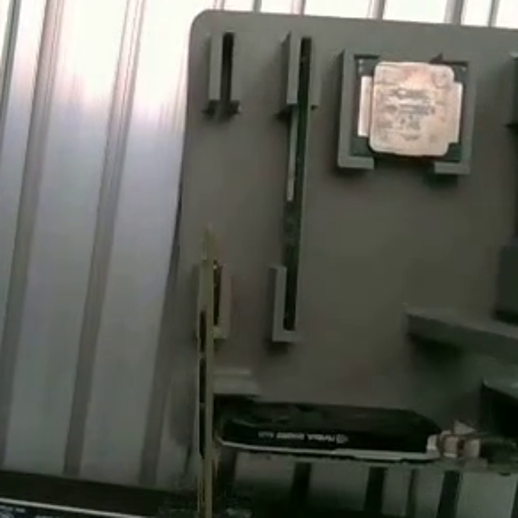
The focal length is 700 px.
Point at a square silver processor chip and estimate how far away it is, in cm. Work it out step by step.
Pixel: (408, 116)
Endpoints: (360, 104), (460, 113)
Apparent size = √((460 − 360)² + (113 − 104)²) = 100 px
True size ≈ 4.8 cm
Depth = focal length × true size / apparent size = 700 × 4.8 / 100 = 33.6 cm
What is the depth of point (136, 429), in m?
0.360
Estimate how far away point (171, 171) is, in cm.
35.3
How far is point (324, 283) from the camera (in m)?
0.350
